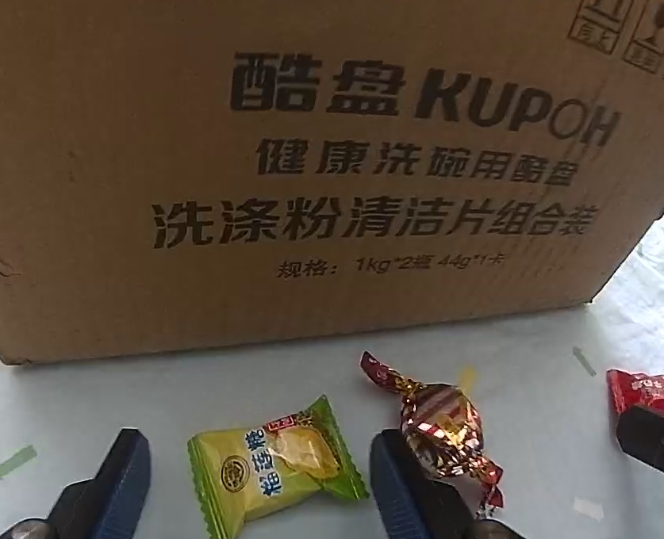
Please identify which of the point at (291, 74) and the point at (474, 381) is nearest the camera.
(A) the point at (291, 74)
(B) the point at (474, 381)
(A) the point at (291, 74)
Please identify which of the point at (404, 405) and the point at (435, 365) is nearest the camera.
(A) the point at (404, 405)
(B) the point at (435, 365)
(A) the point at (404, 405)
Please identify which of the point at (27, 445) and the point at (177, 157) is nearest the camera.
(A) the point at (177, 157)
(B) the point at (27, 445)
(A) the point at (177, 157)
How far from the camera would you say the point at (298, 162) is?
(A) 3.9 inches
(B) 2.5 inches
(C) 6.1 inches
(A) 3.9 inches
